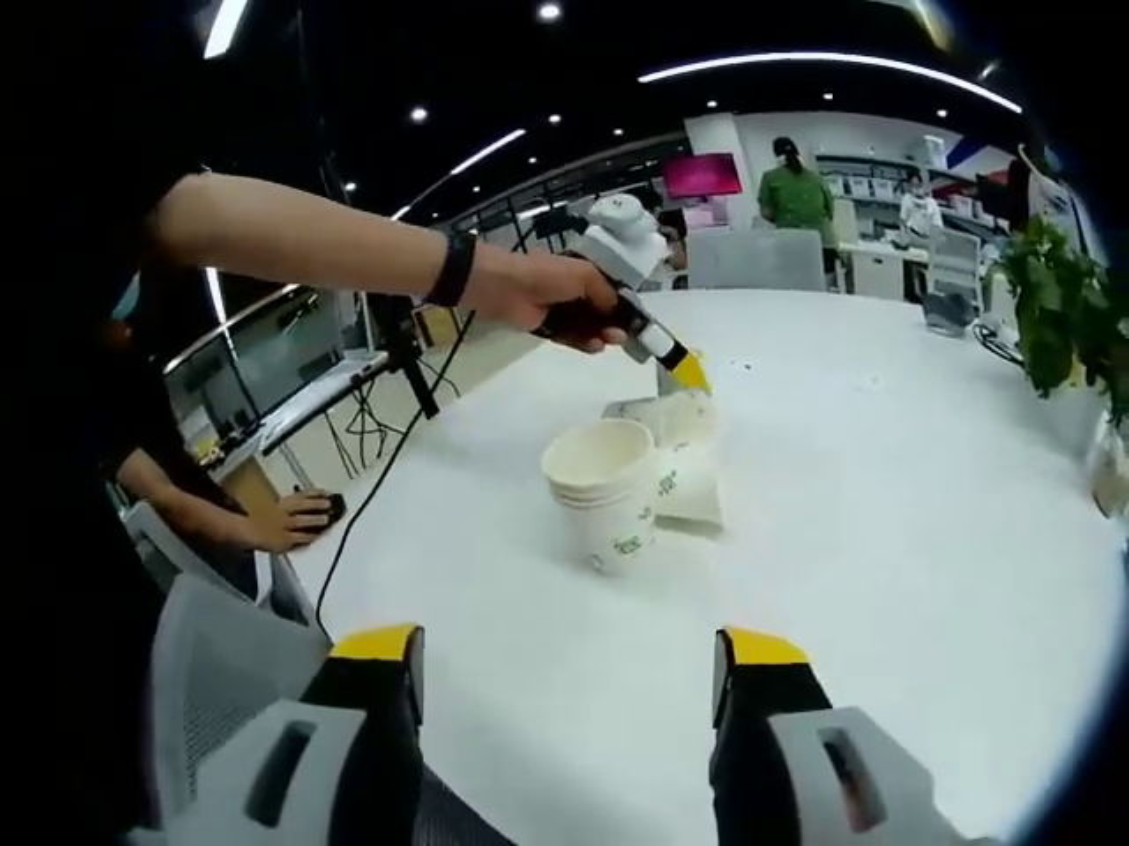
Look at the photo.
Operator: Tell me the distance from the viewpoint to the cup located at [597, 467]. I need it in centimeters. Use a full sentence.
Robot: The z-distance from the camera to the cup located at [597, 467] is 26.6 cm.
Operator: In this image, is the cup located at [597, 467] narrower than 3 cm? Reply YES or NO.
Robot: NO
